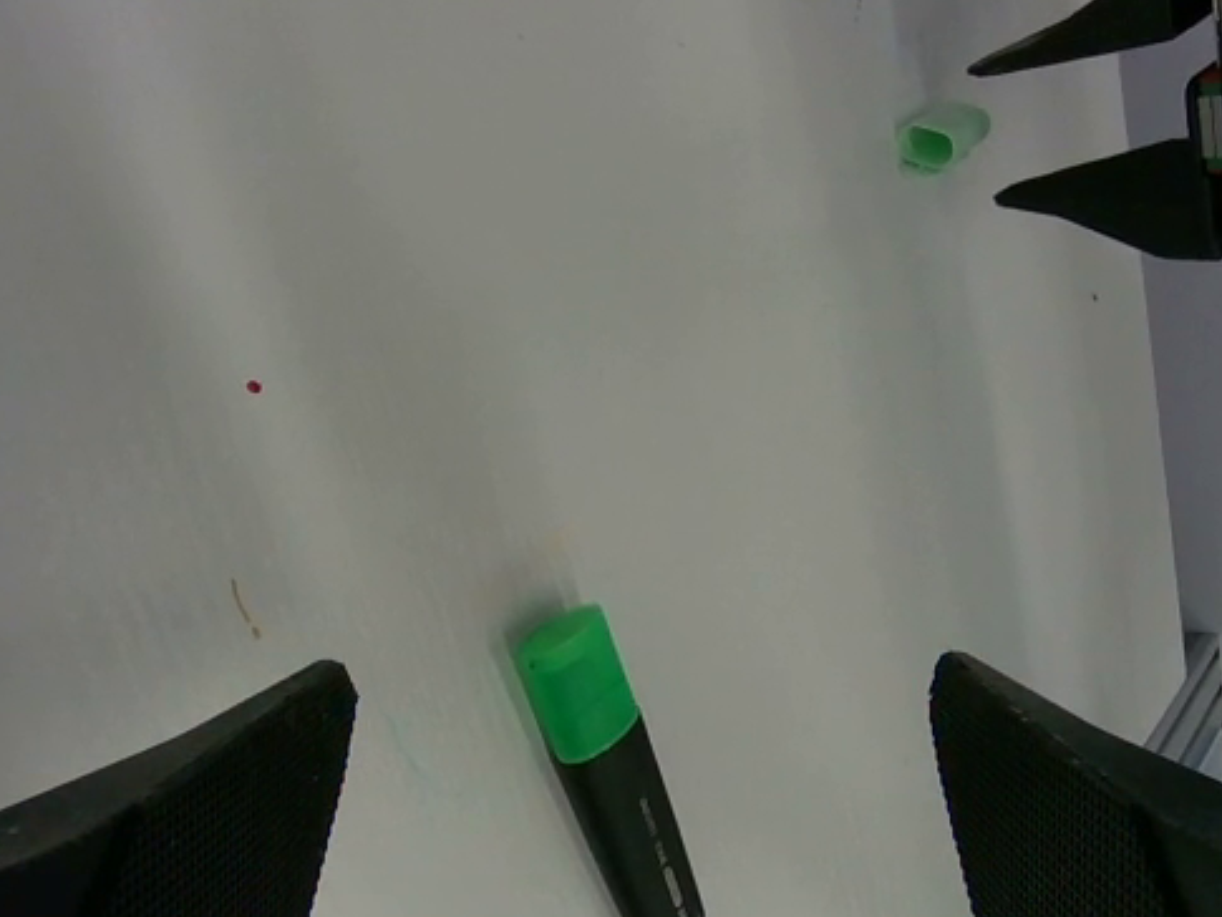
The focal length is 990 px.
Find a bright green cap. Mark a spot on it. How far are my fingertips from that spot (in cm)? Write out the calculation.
Where the fingertips would meet: at (633, 679), depth ≈ 14.9 cm
Bright green cap: at (570, 671), depth ≈ 24.5 cm
Ahead = object depth − fingertip depth = 24.5 − 14.9 = 9.6 cm
Right of the fingertips ≈ -1.7 cm
Down from the fingertips ≈ 1.0 cm
Straight-line distance = √(ahead² + right² + down²) = √(9.6² + (-1.7)² + 1.0²) = 9.8 cm
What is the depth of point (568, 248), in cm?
26.1
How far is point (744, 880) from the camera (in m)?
0.32
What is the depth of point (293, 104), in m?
0.21
